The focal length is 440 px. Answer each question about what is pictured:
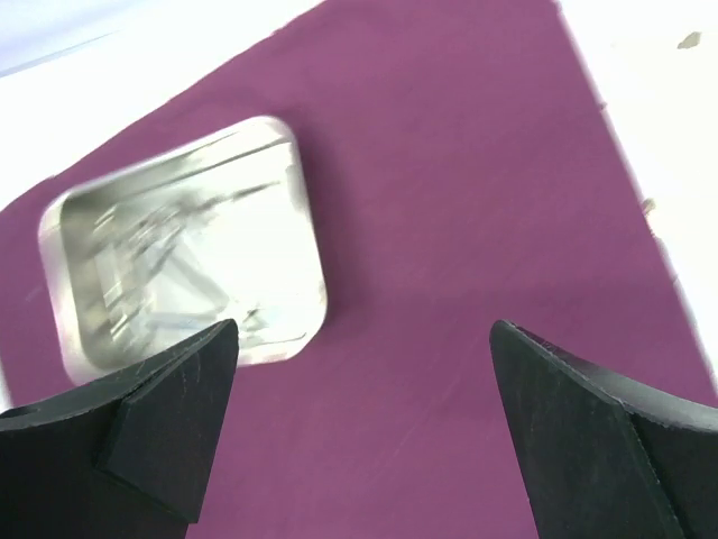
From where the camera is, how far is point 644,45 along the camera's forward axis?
0.257 metres

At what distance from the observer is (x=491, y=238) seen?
29.1 cm

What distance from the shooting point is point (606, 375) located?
94mm

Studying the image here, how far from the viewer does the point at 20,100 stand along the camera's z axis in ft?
1.445

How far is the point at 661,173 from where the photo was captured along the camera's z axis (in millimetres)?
257

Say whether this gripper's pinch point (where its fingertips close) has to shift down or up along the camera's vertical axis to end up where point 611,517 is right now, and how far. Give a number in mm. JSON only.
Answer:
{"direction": "down", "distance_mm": 25}

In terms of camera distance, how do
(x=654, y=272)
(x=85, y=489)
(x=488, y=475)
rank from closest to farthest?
(x=85, y=489) → (x=654, y=272) → (x=488, y=475)

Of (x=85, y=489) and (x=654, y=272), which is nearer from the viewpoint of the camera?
(x=85, y=489)

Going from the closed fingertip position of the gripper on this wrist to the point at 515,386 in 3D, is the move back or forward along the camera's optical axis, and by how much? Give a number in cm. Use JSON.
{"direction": "back", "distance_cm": 2.4}

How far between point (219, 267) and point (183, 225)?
5.1 cm

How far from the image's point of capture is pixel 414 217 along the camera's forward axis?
12.11 inches

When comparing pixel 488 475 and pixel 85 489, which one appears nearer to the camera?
pixel 85 489

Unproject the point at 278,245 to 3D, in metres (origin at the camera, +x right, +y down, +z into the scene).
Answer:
(-0.069, -0.024, 0.344)

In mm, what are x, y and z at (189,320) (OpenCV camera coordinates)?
(-153, 38, 377)

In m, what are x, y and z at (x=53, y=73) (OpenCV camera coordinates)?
(-0.305, -0.197, 0.423)

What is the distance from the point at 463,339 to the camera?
0.984 feet

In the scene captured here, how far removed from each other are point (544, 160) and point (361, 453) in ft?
0.794

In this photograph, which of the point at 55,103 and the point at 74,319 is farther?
the point at 55,103

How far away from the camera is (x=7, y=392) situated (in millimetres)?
468

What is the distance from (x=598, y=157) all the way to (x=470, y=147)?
7.8cm

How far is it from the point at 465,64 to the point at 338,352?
21.9 cm

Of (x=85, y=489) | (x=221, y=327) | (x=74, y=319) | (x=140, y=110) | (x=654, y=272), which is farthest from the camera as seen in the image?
(x=140, y=110)

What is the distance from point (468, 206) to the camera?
0.967 ft

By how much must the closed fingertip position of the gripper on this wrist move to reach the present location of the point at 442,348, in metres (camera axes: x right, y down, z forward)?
(0.053, 0.032, 0.156)

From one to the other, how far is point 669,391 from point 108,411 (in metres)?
0.295

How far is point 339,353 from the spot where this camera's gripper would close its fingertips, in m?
0.187

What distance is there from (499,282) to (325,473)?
0.647 ft
